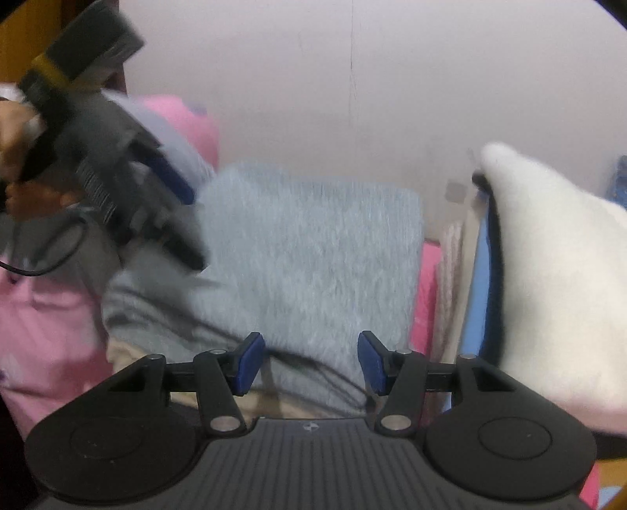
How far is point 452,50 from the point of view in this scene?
64.4cm

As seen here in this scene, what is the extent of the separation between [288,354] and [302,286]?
55mm

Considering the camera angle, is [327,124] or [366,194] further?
[327,124]

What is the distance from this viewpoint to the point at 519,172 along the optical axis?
22.2cm

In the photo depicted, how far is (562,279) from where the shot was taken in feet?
0.455

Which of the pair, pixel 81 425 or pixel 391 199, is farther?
pixel 391 199

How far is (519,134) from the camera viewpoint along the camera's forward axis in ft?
2.404

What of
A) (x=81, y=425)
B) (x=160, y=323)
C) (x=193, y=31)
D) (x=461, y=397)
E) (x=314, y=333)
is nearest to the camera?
(x=81, y=425)

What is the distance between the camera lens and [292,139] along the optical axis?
1.065 meters

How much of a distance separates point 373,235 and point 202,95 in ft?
3.765

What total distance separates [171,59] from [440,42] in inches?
41.14

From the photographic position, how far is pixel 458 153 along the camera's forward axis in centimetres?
88.4

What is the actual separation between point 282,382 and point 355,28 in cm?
100.1

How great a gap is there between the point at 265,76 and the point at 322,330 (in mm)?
1051

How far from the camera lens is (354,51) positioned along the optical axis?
0.754 m

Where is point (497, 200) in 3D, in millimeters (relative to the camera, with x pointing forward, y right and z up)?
(234, 177, 69)

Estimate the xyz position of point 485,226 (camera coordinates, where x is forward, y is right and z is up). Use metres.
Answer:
(0.247, 0.168, 0.045)

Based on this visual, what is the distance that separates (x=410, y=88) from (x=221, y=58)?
70.6 cm

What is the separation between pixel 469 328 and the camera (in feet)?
0.654

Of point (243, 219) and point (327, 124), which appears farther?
point (327, 124)

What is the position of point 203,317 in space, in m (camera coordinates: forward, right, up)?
(0.205, -0.079, -0.033)

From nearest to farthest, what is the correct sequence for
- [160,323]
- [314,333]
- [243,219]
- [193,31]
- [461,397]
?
[461,397], [314,333], [160,323], [243,219], [193,31]

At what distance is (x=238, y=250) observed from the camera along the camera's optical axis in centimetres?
25.6
